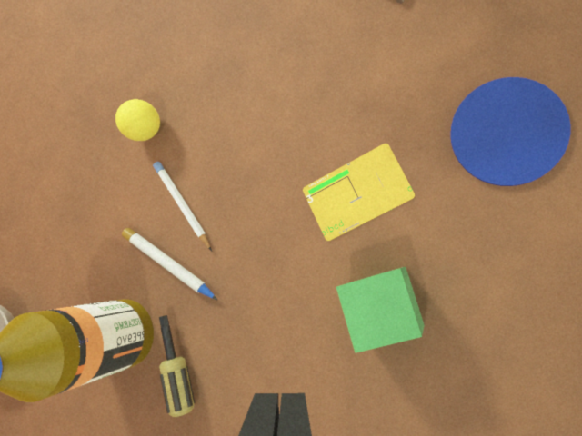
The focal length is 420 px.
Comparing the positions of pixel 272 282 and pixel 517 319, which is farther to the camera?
pixel 272 282

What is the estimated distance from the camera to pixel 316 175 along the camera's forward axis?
38.0 cm

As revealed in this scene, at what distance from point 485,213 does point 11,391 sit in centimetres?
37.8

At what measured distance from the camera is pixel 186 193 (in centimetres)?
42.4

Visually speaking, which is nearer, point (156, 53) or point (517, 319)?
point (517, 319)

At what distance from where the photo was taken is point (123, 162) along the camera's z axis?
17.84 inches

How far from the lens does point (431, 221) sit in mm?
343

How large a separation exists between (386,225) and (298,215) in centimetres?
7.9

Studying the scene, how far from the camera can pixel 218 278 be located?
0.405 m

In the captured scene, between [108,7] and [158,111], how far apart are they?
0.463ft

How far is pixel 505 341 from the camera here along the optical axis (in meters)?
0.317

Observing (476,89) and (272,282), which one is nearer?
(476,89)

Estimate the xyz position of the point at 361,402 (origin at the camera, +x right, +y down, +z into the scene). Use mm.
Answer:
(59, 155, 350)

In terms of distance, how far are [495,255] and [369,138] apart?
0.142 meters

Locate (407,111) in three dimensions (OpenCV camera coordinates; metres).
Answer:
(0.101, -0.092, 0.357)

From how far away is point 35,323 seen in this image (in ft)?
1.084

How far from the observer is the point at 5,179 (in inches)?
19.96
